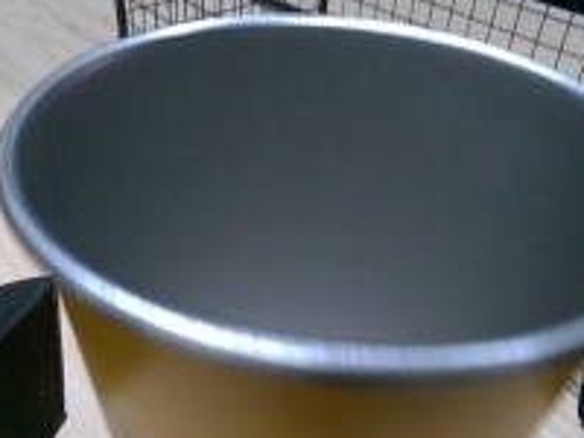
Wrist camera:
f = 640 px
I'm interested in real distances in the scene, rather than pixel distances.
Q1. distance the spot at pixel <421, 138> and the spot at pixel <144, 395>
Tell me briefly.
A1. 7.9 cm or so.

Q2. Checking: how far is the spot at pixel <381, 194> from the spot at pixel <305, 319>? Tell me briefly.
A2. About 3.4 cm apart.

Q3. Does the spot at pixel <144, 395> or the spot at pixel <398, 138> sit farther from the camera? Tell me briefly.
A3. The spot at pixel <398, 138>, I'd say.

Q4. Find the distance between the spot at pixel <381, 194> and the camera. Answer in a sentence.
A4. That's 13.2 cm.

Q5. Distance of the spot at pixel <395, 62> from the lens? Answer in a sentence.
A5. I'd estimate 12.2 cm.

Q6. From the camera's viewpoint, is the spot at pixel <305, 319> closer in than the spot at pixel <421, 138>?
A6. no

